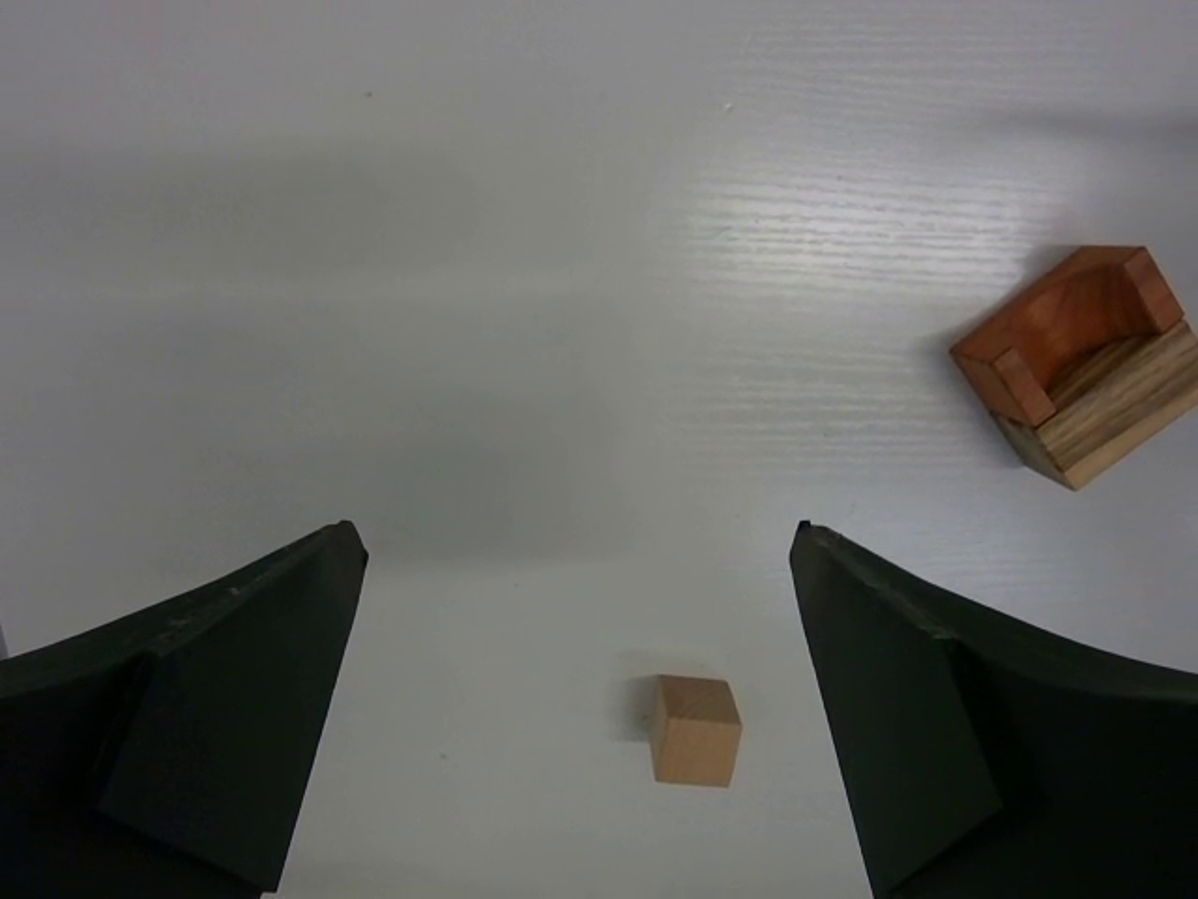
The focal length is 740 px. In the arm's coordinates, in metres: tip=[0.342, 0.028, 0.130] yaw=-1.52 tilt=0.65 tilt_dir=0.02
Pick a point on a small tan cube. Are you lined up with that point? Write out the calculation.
Small tan cube: pixel (697, 722)
Going straight down, the gripper lands at: (577, 427)
Gap right in the picture ≈ 0.043 m
Gap up in the picture ≈ -0.108 m
Picture right, in the arm's axes = (cos(yaw), sin(yaw)) = (cos(-1.52), sin(-1.52)) = (0.051, -0.999)
Picture up, in the arm's axes = (-sin(yaw), cos(yaw)) = (0.999, 0.051)
Move = gap right × picture right + gap up × picture up = 0.043 × (0.051, -0.999) + (-0.108) × (0.999, 0.051) = (-0.106, -0.048) m
Goal = tip + move = (0.342, 0.028) + (-0.106, -0.048) = (0.236, -0.020) m
Distance to move = √((-0.106)² + (-0.048)²) = 0.116 m
Lined up (within 0.02 m)? 0.116 ≥ 0.02, so no
